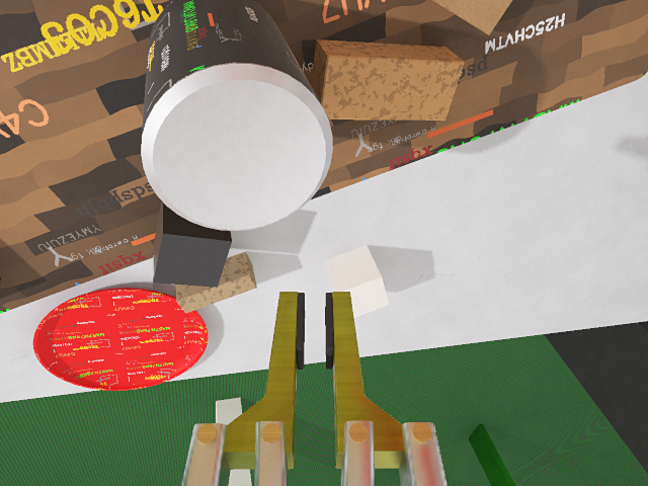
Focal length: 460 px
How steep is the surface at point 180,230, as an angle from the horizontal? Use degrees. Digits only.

89

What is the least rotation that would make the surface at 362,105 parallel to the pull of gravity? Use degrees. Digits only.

90

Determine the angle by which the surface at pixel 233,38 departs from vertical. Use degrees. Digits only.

0

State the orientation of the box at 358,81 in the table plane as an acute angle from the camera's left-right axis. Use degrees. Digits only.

8

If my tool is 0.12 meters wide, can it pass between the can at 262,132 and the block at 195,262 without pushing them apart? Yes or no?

no

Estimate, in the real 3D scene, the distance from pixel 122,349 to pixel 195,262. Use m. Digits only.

0.15

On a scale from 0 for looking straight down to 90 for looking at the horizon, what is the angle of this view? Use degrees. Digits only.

44

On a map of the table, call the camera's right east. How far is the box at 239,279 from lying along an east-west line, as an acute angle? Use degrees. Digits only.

14

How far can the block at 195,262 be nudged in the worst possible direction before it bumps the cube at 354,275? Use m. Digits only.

0.09

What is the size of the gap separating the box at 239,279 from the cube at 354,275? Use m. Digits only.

0.06

